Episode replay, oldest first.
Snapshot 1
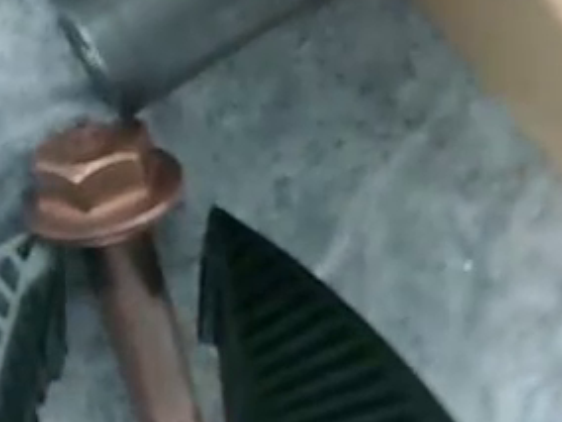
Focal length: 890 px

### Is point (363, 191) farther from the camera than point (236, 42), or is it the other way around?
point (363, 191)

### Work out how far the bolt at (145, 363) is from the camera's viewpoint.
4.9 inches

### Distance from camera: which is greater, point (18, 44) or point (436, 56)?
point (436, 56)

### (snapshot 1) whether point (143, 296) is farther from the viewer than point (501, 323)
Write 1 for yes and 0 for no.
0

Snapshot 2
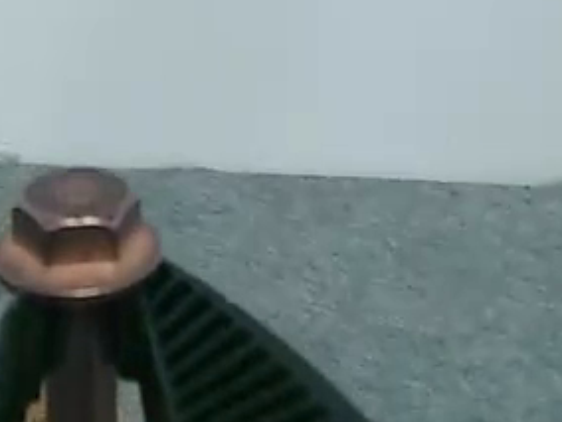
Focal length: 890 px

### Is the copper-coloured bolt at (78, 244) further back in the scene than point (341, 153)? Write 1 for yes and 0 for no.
0

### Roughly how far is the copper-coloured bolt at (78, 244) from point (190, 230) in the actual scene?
15.5 inches

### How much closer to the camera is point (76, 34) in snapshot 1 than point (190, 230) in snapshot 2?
15.4 inches

